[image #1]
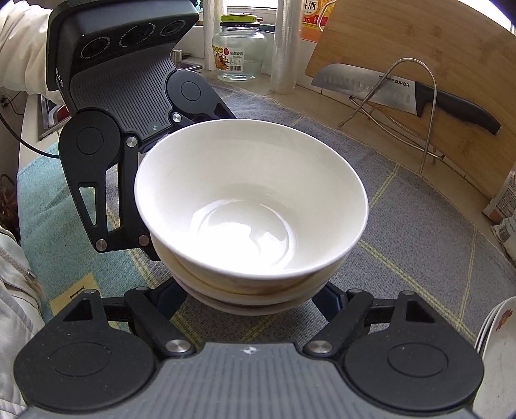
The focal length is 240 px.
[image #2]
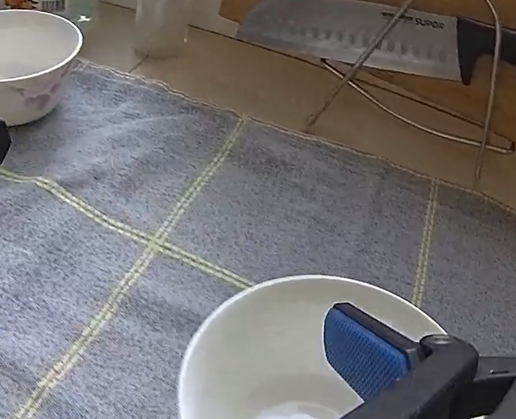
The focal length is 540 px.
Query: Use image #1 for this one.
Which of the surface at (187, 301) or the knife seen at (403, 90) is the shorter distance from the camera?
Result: Depth-wise, of the surface at (187, 301) and the knife seen at (403, 90), the nearer is the surface at (187, 301).
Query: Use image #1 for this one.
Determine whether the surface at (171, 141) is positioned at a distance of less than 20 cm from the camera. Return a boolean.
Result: true
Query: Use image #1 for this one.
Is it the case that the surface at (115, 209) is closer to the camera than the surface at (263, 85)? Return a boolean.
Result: true
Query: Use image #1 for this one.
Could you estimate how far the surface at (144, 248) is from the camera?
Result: Looking through the camera, the surface at (144, 248) is about 14.1 cm away.
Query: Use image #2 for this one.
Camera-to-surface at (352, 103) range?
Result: The estimated depth of the surface at (352, 103) from the camera is 47.5 cm.
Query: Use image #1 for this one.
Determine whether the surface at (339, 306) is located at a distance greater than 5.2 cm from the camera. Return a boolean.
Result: true
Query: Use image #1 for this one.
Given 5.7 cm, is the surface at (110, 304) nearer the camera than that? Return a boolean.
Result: false
